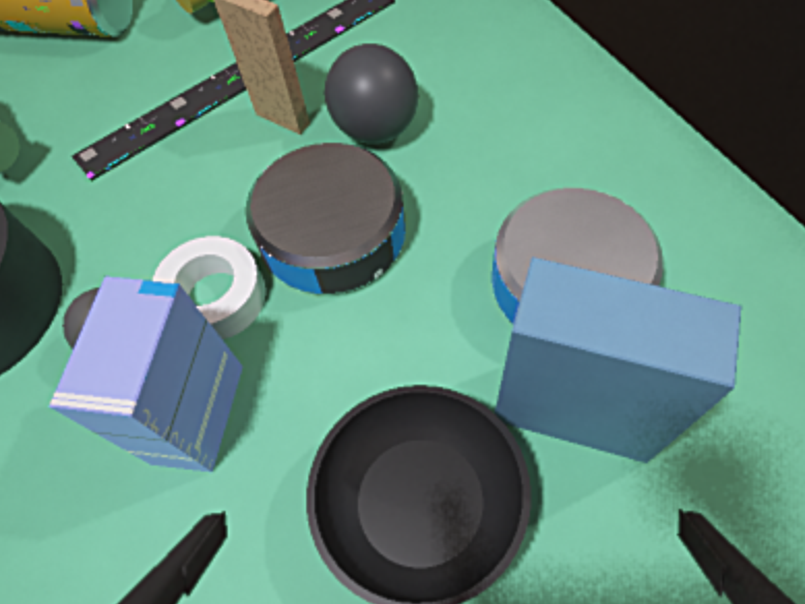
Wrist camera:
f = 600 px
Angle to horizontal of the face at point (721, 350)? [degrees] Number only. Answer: 0
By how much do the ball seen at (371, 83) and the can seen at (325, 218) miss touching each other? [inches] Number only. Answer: 0.6
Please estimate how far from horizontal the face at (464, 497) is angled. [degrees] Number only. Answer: 0
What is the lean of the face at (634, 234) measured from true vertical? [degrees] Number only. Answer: 90
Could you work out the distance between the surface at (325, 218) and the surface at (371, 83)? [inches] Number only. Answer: 3.3
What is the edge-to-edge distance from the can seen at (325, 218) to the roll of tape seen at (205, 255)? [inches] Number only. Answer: 0.2
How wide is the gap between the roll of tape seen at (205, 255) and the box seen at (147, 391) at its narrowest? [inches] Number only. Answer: 0.5
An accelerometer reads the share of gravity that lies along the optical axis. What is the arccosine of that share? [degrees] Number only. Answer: 30
